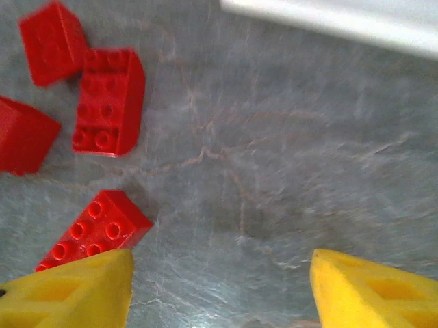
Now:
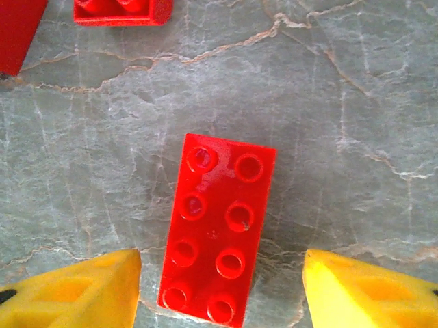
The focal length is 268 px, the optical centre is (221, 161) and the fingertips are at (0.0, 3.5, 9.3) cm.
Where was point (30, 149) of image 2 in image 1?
[38, 224]
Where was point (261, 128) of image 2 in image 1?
[189, 224]
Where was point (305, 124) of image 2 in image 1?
[217, 223]
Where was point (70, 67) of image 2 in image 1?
[70, 170]
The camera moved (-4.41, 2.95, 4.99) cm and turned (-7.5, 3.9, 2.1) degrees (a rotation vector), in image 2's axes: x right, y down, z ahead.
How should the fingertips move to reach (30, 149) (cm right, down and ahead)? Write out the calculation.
Same point in image 1: (38, 224)
Lens distortion: small
Without the rotation = (38, 224) rotated by (7.5, -3.9, -2.1) degrees = (17, 197)
Disparity in y = 197 - 149 = 48 px
Pixels from centre = 197 - 161 = 36 px
Depth = (focal length * move down - pixels from centre * move ahead) / disparity = (268 * 2.95 - 36 * 4.99) / 48 = (790.6 - 179.64) / 48 = 610.96 / 48 = 12.7 cm
Right of the camera ≈ -9.2 cm
Down from the camera ≈ -0.6 cm
Offset = (right, down, depth) - fingertips = (-9.2, -0.6, 12.7) - (0.0, 3.5, 9.3) = (-9.2, -4.1, 3.4) cm
Would the fingertips close on that exact spot? no
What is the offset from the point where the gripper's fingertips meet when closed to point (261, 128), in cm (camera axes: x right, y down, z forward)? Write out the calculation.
Same point in image 1: (189, 224)
Lens distortion: small
Without the rotation = (189, 224) rotated by (7.5, -3.9, -2.1) degrees = (173, 190)
Disparity in x = 173 - 261 = -88 px
Pixels from centre = 173 - 221 = -48 px
Depth = (focal length * move right - pixels from centre * move ahead) / disparity = (268 * (-4.41) - (-48) * 4.99) / (-88) = (-1181.88 - (-239.52)) / (-88) = -942.36 / (-88) = 10.7 cm
Right of the camera = (x - centre x) * depth / focal length = (261 - 221) * 10.7 / 268 = 1.6 cm
Down from the camera = (y - centre y) * depth / focal length = (128 - 161) * 10.7 / 268 = -1.3 cm
Offset = (right, down, depth) - fingertips = (1.6, -1.3, 10.7) - (0.0, 3.5, 9.3) = (1.6, -4.8, 1.4) cm
Would the fingertips close on that exact spot? no
